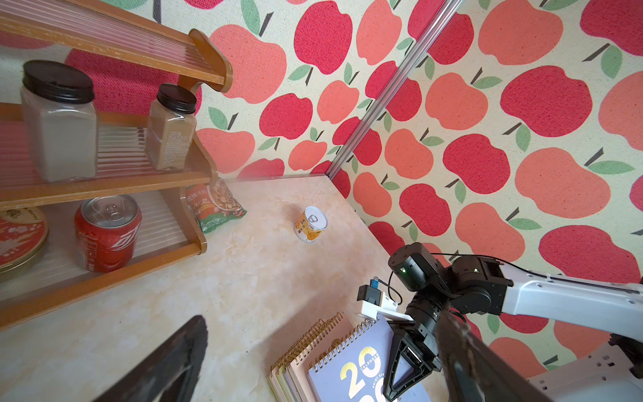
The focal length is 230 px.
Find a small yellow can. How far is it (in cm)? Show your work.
Pixel: (311, 222)
Opposite edges: (298, 237), (321, 211)
Size in the image = sqrt((321 - 298)^2 + (237 - 211)^2) = 35 px
Actual size ≈ 9.3 cm
Distance from the camera = focal length * actual size / size in the image = 230 * 9.3 / 35 = 61.1 cm
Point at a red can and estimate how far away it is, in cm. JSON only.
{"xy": [108, 218], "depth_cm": 27.8}
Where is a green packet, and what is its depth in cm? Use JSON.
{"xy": [213, 204], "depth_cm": 49.4}
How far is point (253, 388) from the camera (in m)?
0.34
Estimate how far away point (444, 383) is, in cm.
56.3
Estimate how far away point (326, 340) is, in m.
0.39
